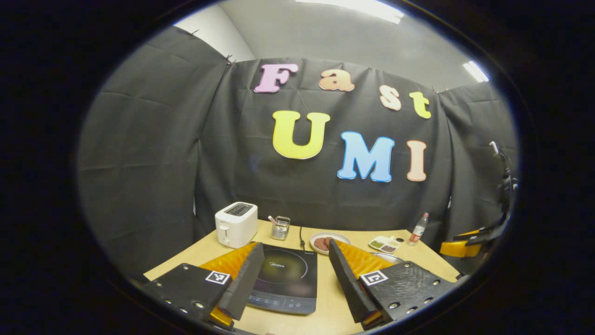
Is the point at x=262, y=155 out past 60 cm from the camera? True or false?
Answer:
True.
Of the two, the cooktop @ x=284, y=278 and the point at x=199, y=232, which is closest to the camera?
Answer:
cooktop @ x=284, y=278
Does the point at x=325, y=94 or the point at x=236, y=260 sit farther from the camera?
Answer:
point at x=325, y=94
Is the point at x=399, y=188 more than 200 cm from where the picture was taken? True or false?
Answer:
False.
What depth would a depth sensor at the camera report for the point at x=261, y=230, in centimeters? Just the number.
Answer:
75.7
